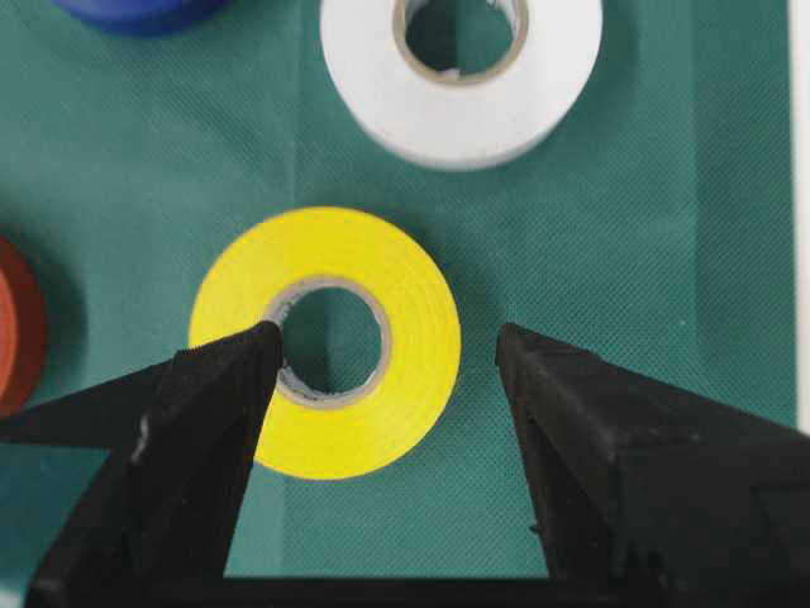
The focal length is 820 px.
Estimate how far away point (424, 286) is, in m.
0.220
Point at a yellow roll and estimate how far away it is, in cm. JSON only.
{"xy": [406, 279], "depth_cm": 22.0}
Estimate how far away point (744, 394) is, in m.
0.233
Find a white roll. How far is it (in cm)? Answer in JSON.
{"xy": [462, 101], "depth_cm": 22.1}
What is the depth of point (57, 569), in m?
0.077
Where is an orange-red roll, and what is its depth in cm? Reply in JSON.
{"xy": [20, 331], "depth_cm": 22.9}
